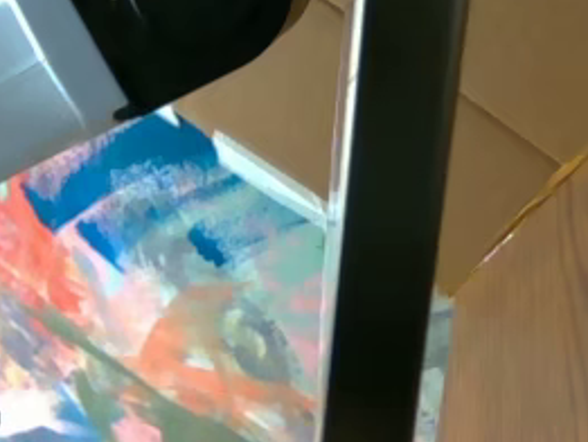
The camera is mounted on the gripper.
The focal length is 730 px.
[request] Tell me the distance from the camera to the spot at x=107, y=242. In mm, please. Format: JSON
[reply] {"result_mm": 1003}
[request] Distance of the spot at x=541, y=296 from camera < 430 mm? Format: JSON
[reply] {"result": false}
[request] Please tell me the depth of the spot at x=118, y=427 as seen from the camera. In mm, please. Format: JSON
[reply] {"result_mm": 1190}
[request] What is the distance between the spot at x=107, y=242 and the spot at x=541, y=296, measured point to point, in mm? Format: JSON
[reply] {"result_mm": 593}
